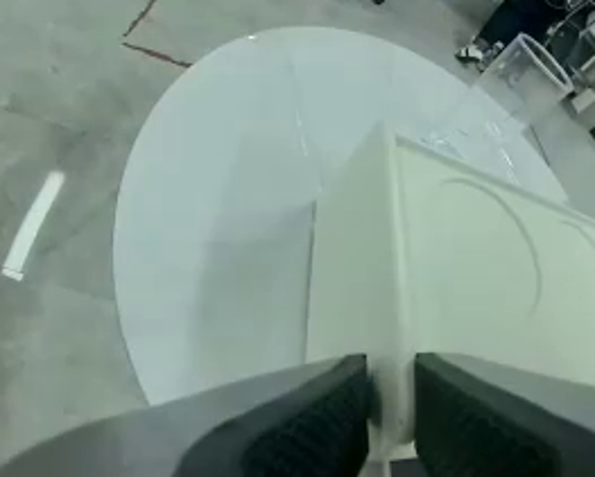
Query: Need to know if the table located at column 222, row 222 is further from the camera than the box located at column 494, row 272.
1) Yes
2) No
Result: 1
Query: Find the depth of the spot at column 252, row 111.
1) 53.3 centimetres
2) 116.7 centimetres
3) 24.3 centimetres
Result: 3
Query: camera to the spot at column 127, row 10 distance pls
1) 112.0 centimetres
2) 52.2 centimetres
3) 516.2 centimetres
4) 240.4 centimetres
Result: 1
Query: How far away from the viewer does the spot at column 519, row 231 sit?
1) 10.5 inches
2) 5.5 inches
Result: 2
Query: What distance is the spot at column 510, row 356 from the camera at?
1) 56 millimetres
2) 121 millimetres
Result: 2
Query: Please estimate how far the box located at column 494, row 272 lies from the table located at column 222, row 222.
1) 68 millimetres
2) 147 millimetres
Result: 2
